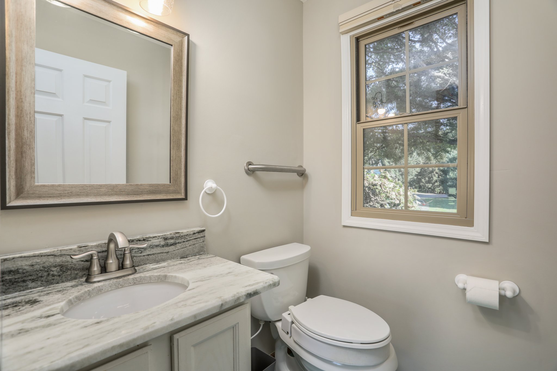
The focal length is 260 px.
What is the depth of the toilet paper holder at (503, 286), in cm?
113.8
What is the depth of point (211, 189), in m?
1.281
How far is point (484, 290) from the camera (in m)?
1.144
